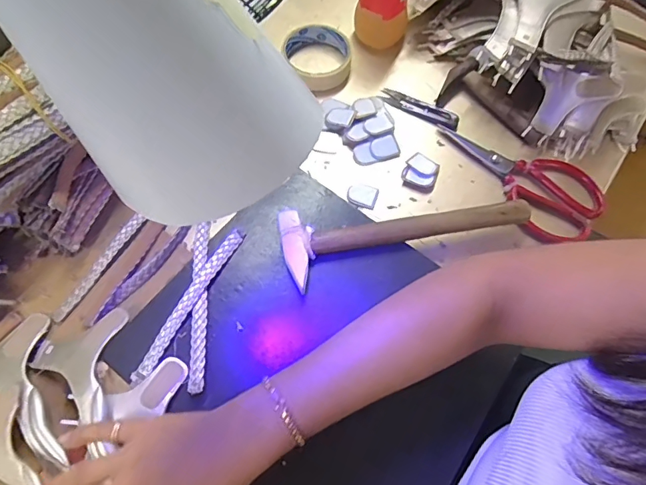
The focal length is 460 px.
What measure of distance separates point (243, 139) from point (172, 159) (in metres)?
0.027

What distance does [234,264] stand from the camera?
449 millimetres

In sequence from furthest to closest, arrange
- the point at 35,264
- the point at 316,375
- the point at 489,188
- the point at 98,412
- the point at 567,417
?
the point at 489,188
the point at 35,264
the point at 98,412
the point at 316,375
the point at 567,417

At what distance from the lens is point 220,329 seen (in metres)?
0.423

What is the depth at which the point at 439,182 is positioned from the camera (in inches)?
20.36

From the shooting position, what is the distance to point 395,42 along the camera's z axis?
595mm

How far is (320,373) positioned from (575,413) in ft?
0.530

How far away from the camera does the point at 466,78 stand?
56.3cm

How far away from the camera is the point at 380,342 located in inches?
13.15

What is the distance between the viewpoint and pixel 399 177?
20.48 inches

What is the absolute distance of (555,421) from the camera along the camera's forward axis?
251 mm

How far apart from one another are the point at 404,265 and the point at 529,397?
18.7 centimetres

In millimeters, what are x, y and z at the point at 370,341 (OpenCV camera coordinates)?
(35, 72, 334)

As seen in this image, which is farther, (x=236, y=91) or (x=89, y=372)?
(x=89, y=372)

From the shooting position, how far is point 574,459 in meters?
0.224

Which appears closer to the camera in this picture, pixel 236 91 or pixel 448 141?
pixel 236 91

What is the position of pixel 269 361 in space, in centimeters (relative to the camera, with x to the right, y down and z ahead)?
(-4.8, 10.7, 41.5)

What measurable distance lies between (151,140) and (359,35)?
0.493 meters

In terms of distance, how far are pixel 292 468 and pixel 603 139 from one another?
0.495 m

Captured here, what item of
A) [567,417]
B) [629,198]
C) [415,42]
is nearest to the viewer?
[567,417]

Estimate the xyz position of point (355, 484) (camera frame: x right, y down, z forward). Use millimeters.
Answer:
(27, 202, 384)

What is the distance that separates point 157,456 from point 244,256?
195 millimetres

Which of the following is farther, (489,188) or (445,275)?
(489,188)
